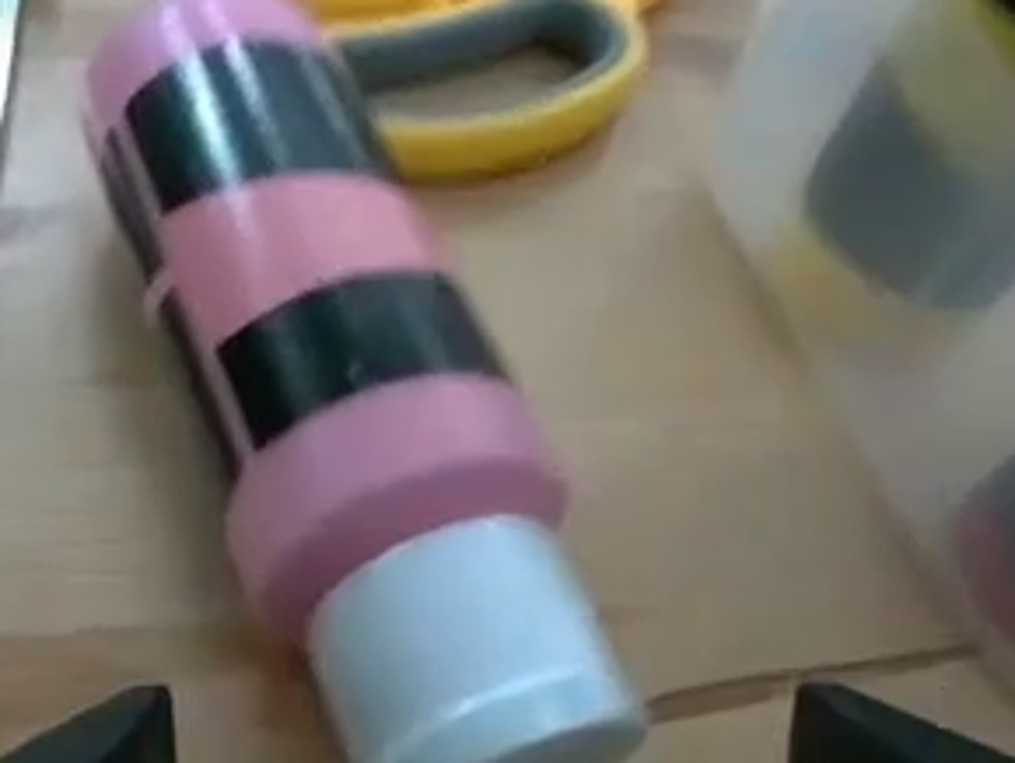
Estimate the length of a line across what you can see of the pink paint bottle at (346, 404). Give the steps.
Real size ≈ 2.9 cm
Opposite edges: (224, 466), (483, 336)
Size in the image = √((483 - 224)² + (466 - 336)²) = 290 px
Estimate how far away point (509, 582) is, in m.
0.10
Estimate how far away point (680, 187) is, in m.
0.19
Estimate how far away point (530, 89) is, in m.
0.19
